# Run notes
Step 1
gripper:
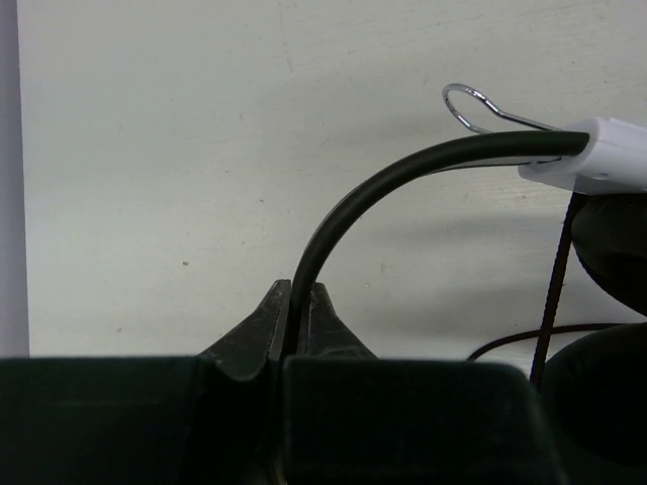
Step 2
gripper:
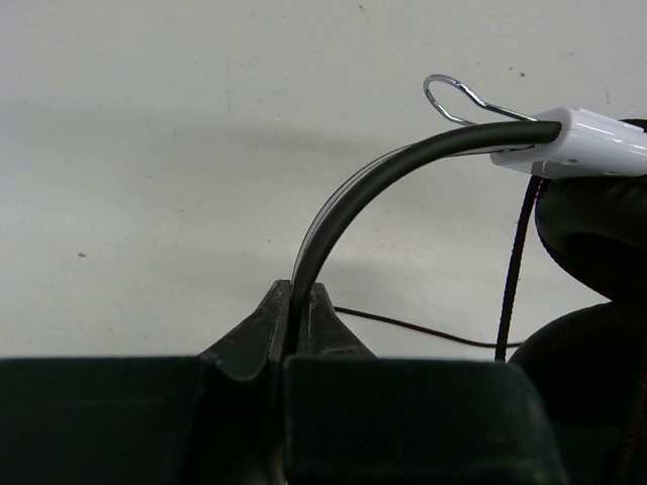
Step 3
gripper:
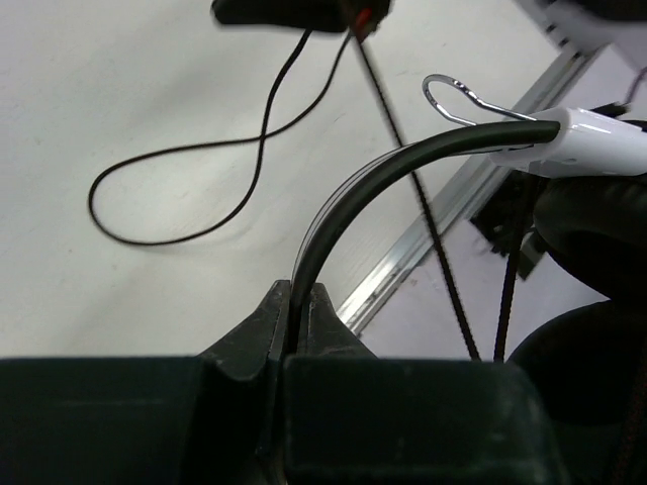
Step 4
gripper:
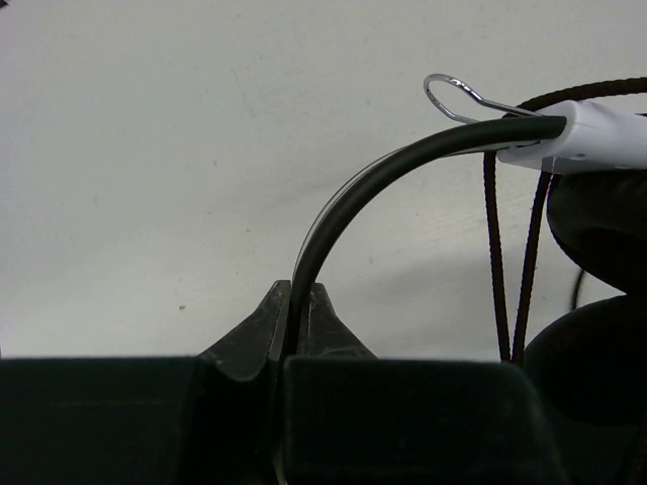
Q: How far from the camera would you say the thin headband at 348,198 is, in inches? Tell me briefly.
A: It's 4.8 inches away.
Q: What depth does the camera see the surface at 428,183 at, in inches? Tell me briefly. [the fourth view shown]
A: About 14.1 inches.
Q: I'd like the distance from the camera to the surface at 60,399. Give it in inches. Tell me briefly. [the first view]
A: 1.3 inches or so.
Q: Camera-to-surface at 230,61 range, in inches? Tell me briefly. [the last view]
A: Its depth is about 16.8 inches.
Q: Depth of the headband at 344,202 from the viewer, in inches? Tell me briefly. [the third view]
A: It's 4.8 inches away.
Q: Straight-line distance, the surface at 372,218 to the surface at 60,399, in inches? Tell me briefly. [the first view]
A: Roughly 11.9 inches.
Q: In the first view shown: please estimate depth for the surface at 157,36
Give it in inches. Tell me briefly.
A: Around 16.0 inches.
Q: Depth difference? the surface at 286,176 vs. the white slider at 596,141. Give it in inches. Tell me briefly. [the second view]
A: Close to 11.8 inches.
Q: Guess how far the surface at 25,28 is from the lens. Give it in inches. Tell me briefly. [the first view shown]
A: That's 19.1 inches.
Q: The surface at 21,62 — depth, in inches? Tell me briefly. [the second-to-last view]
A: Approximately 15.8 inches.
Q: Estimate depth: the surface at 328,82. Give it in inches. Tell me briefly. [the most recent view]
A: The surface at 328,82 sits about 15.5 inches away.
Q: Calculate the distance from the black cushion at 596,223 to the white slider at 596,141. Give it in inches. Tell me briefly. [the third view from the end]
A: I get 1.3 inches.
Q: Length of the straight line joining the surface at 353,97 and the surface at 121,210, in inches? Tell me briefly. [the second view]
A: It comes to 10.9 inches.
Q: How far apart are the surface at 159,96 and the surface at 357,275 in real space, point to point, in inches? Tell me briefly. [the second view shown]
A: approx 11.2 inches
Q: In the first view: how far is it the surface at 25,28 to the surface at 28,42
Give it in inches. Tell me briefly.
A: approx 0.8 inches
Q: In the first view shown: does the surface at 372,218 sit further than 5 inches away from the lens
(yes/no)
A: yes
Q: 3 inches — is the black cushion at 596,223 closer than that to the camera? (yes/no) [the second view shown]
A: no
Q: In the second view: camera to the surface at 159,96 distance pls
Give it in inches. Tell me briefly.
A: It's about 16.6 inches away.
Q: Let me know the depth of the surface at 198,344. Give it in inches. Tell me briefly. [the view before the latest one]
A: Estimated at 16.2 inches.
